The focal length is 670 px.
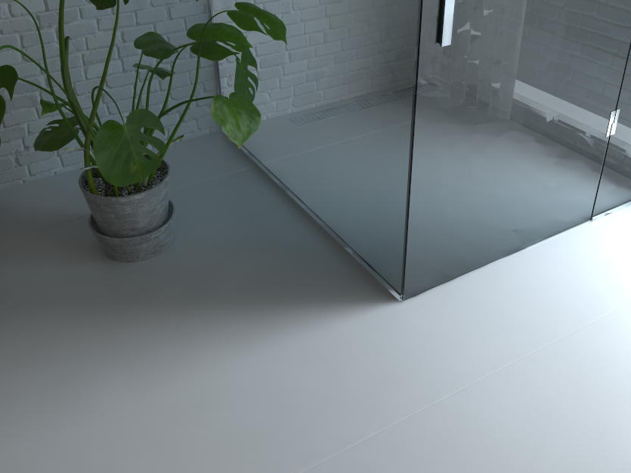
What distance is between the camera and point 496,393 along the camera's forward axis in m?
1.84

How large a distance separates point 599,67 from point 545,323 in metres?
0.80

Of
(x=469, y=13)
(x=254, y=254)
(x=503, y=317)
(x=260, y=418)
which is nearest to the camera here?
(x=469, y=13)

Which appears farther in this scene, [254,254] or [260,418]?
[254,254]

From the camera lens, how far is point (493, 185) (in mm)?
2069

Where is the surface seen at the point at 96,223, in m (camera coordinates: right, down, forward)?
(-0.75, -0.05, 2.27)

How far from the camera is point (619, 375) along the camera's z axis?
1.88m

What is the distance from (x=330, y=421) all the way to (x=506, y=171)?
3.01 ft

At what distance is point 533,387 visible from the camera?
6.07 ft

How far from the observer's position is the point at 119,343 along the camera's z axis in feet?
6.54

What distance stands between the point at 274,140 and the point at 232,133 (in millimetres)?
899

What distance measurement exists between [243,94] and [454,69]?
1.95 feet

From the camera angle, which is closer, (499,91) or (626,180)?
(499,91)

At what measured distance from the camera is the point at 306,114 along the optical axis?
90.3 inches

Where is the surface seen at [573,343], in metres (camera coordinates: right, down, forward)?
(0.74, 0.30, 1.98)

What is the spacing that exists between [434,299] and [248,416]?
0.70 meters

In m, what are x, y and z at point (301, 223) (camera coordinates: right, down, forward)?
(-0.05, -0.05, 2.48)

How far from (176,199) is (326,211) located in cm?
63

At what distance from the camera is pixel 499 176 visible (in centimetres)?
206

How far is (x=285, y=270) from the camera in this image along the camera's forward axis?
7.42 ft

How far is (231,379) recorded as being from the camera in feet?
6.16

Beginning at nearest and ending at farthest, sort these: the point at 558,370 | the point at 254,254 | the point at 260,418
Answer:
the point at 260,418, the point at 558,370, the point at 254,254

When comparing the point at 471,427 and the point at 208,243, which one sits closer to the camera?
the point at 471,427
